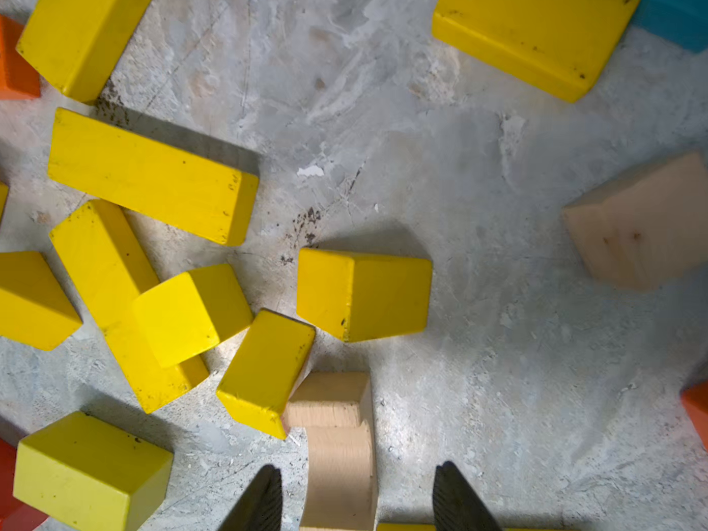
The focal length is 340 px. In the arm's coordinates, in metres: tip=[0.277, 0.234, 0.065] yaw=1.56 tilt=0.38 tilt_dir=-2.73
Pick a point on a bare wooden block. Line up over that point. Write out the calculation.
Bare wooden block: at (651, 224)
Where the gripper would land: (364, 416)
Error right in the image ≈ 0.088 m
Error up in the image ≈ 0.067 m
Image right, in the arm's axes = (cos(yaw), sin(yaw)) = (cos(1.56), sin(1.56)) = (0.011, 1.000)
Image up, in the arm's axes = (-sin(yaw), cos(yaw)) = (-1.000, 0.011)
Move = error right * image right + error up * image up = 0.088 * (0.011, 1.000) + 0.067 * (-1.000, 0.011) = (-0.066, 0.089) m
Target = tip + move = (0.277, 0.234) + (-0.066, 0.089) = (0.211, 0.323) m
Distance to move = sqrt((-0.066)^2 + 0.089^2) = 0.111 m
Lined up before moving (within 0.02 m)? 0.111 >= 0.02, so no
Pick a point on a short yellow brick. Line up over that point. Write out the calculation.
Short yellow brick: at (257, 384)
Where the gripper would land: (364, 416)
Error right in the image ≈ -0.045 m
Error up in the image ≈ 0.008 m
Image right, in the arm's axes = (cos(yaw), sin(yaw)) = (cos(1.56), sin(1.56)) = (0.011, 1.000)
Image up, in the arm's axes = (-sin(yaw), cos(yaw)) = (-1.000, 0.011)
Move = error right * image right + error up * image up = -0.045 * (0.011, 1.000) + 0.008 * (-1.000, 0.011) = (-0.008, -0.045) m
Target = tip + move = (0.277, 0.234) + (-0.008, -0.045) = (0.269, 0.189) m
Distance to move = sqrt((-0.008)^2 + (-0.045)^2) = 0.046 m
Lined up before moving (within 0.02 m)? 0.046 >= 0.02, so no
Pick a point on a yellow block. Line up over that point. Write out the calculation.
Yellow block: at (186, 191)
Where the gripper would land: (364, 416)
Error right in the image ≈ -0.076 m
Error up in the image ≈ 0.081 m
Image right, in the arm's axes = (cos(yaw), sin(yaw)) = (cos(1.56), sin(1.56)) = (0.011, 1.000)
Image up, in the arm's axes = (-sin(yaw), cos(yaw)) = (-1.000, 0.011)
Move = error right * image right + error up * image up = -0.076 * (0.011, 1.000) + 0.081 * (-1.000, 0.011) = (-0.082, -0.075) m
Target = tip + move = (0.277, 0.234) + (-0.082, -0.075) = (0.195, 0.159) m
Distance to move = sqrt((-0.082)^2 + (-0.075)^2) = 0.111 m
Lined up before moving (within 0.02 m)? 0.111 >= 0.02, so no
